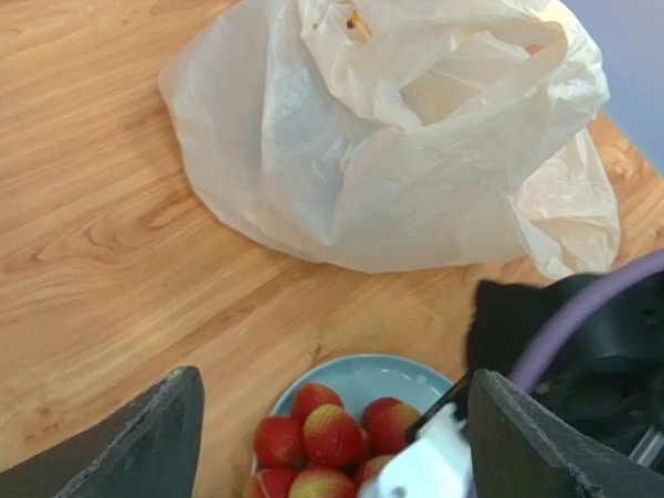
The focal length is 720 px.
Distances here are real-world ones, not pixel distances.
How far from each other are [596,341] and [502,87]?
4.94 inches

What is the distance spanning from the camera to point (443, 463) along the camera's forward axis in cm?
32.2

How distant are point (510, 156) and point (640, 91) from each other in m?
0.566

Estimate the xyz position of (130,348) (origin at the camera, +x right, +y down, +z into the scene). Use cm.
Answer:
(-13.8, 6.8, 48.9)

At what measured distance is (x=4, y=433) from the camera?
43.2cm

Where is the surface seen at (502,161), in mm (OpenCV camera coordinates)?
(87, -44, 369)

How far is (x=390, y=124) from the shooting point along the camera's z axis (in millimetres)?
391

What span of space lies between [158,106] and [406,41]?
29.4 cm

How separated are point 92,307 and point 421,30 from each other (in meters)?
0.289

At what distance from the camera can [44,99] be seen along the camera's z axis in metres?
0.560

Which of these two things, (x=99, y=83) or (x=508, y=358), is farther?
(x=99, y=83)

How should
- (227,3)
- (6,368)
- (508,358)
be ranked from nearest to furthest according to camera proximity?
(508,358) → (6,368) → (227,3)

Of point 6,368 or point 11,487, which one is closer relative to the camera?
point 11,487

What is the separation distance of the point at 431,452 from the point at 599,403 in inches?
3.07

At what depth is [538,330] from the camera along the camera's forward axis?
0.269 metres

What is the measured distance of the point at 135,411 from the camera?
116 mm

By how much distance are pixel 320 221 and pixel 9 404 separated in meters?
0.225

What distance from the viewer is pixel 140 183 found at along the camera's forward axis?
55.6 centimetres

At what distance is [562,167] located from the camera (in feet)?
1.683

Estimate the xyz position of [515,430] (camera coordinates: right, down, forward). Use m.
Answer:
(0.029, 0.029, 0.111)

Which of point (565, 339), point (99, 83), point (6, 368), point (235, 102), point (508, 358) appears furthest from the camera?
point (99, 83)

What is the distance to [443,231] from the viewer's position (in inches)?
17.58

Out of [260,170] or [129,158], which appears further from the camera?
[129,158]
